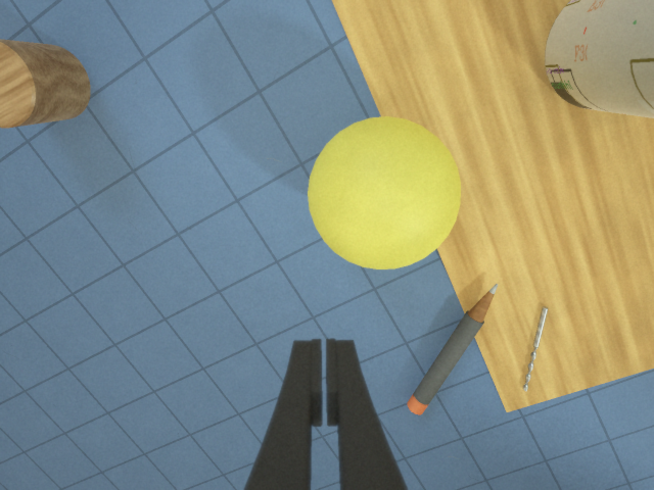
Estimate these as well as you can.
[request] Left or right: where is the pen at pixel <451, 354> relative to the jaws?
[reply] right
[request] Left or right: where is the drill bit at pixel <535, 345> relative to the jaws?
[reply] right
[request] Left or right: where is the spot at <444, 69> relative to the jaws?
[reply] right
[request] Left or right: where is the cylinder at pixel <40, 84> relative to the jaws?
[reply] left
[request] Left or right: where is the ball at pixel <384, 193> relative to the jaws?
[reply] right
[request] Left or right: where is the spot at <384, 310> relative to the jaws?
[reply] right
